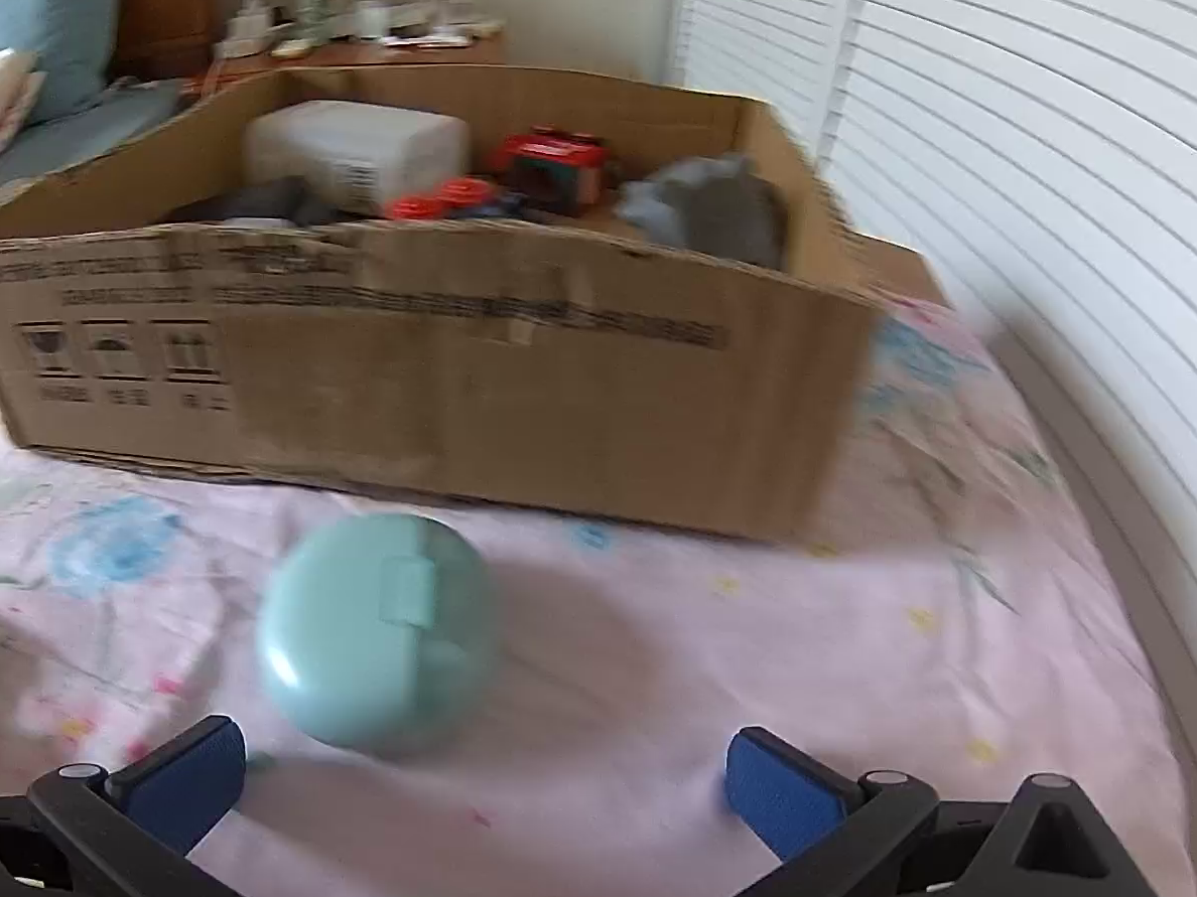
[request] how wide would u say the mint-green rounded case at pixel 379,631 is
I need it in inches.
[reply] 1.8 in
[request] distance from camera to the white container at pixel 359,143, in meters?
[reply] 0.281 m
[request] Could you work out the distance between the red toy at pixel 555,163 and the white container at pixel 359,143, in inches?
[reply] 3.4 in
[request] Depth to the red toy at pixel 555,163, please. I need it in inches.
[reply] 11.9 in
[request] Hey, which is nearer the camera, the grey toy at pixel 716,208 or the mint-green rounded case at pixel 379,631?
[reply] The mint-green rounded case
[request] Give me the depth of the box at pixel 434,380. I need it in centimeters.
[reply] 17.1 cm
